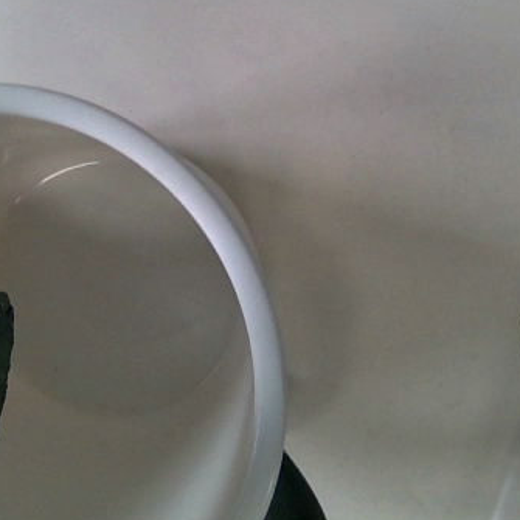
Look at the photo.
| Own-frame vertical TCP shift toward the mug seen at x=106, y=430 | Down. |
| fingertip approach distance the mug seen at x=106, y=430 | 4.1 cm. |
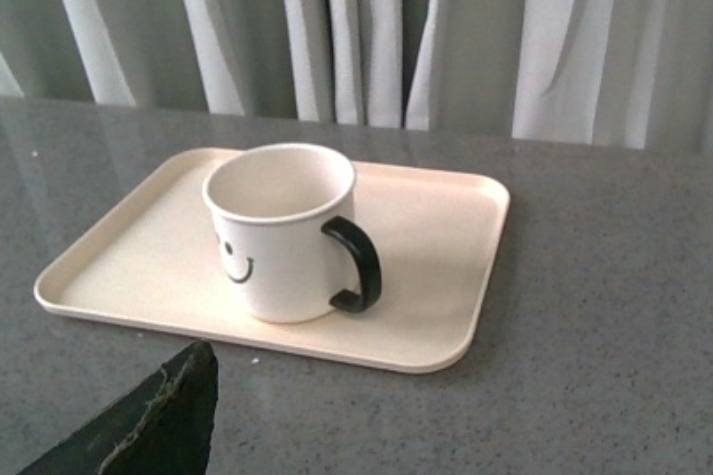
| fingertip approach distance the mug seen at x=297, y=252 | 27.1 cm. |
